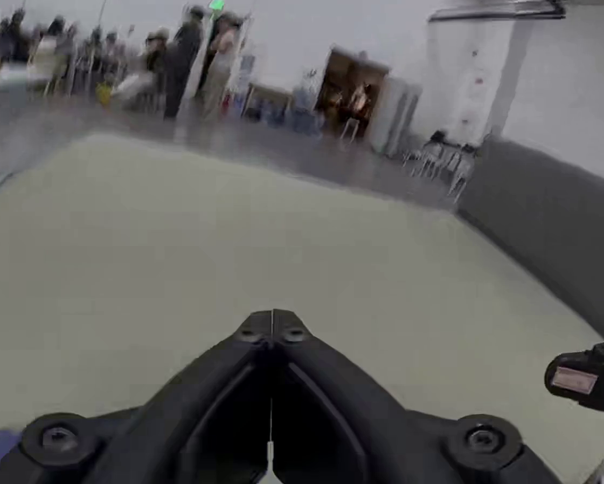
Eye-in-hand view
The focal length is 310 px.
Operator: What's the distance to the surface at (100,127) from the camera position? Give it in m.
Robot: 2.763
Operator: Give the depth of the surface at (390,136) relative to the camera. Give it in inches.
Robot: 257.4
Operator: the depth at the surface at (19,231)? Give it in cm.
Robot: 46.9
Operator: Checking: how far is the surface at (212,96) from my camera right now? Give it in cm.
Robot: 404.2
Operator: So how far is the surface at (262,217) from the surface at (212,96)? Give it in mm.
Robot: 3904
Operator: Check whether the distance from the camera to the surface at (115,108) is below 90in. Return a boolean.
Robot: false
